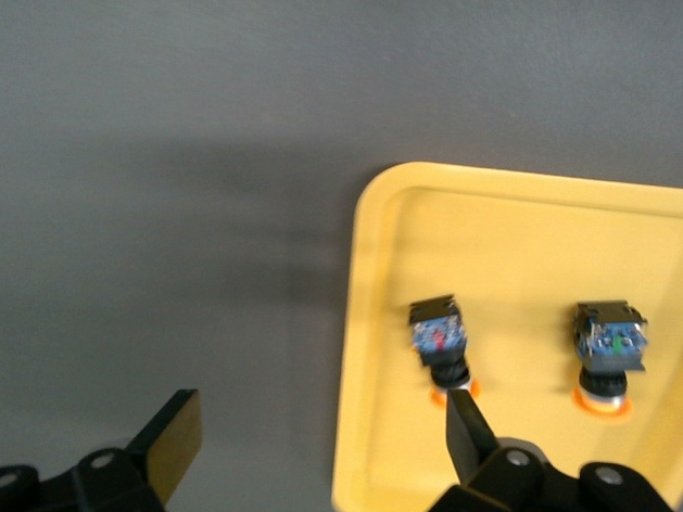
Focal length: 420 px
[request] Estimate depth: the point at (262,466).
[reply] 40.6 cm.
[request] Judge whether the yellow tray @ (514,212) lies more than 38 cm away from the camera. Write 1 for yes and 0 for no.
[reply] 0
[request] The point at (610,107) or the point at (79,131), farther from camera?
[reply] The point at (79,131).
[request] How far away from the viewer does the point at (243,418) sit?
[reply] 38.2 cm.
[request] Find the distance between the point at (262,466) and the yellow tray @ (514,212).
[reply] 32.9 cm.
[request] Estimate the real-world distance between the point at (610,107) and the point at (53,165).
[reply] 37.5 cm.
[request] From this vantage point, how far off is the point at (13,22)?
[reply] 27.0 cm.
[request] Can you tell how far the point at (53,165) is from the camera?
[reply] 30.7 cm.
